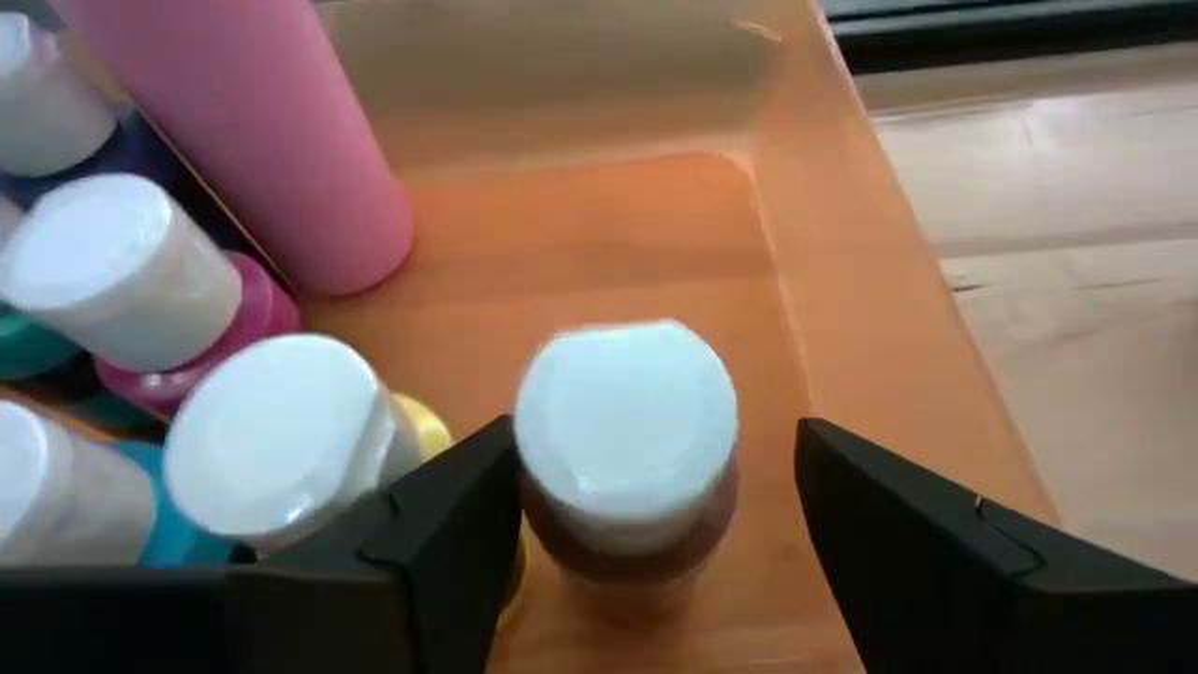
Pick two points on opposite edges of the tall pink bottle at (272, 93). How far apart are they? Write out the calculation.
Physical size ≈ 4.8 cm
Edge pixels: (189, 163), (331, 44)
Size in the image = √((331 − 189)² + (163 − 44)²) = 185 px
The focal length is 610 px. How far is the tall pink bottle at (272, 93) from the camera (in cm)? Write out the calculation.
Depth = focal length × physical size / size in the image = 610 × 4.8 / 185 = 15.8 cm
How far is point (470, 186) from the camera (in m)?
0.23
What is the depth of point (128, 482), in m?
0.09
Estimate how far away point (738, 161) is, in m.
0.23
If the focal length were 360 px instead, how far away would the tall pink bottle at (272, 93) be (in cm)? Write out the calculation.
Depth = focal length × physical size / size in the image = 360 × 4.8 / 185 = 9.3 cm
